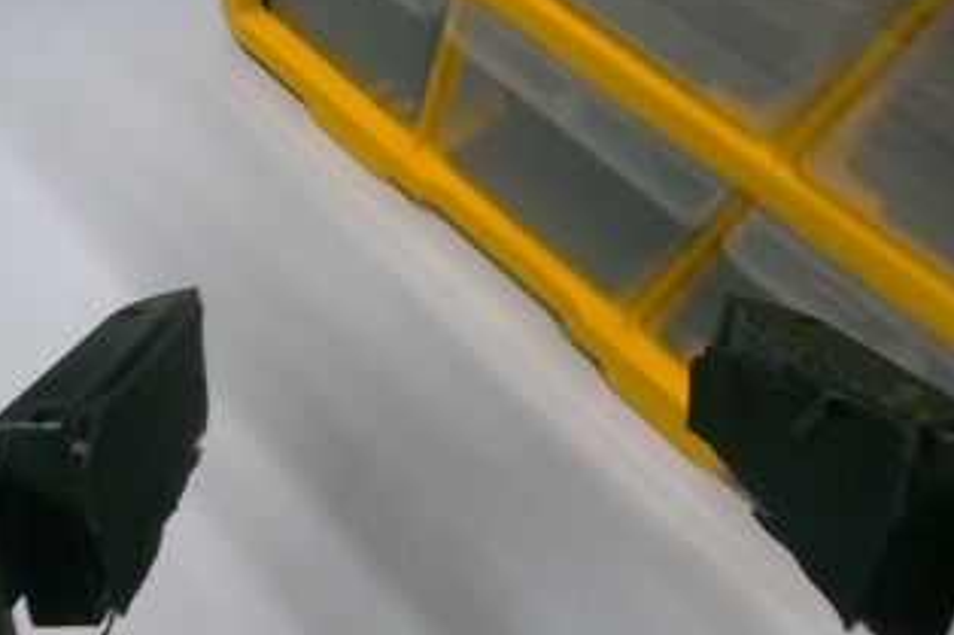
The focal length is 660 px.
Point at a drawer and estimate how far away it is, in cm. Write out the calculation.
Location: (606, 192)
Edge pixels: (452, 79), (678, 248)
Apparent size = sqrt((678 - 452)^2 + (248 - 79)^2) = 282 px
Physical size ≈ 10.8 cm
Distance = focal length * physical size / apparent size = 660 * 10.8 / 282 = 25.3 cm
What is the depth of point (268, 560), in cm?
22.4
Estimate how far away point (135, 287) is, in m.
0.272
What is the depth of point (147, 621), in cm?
20.9
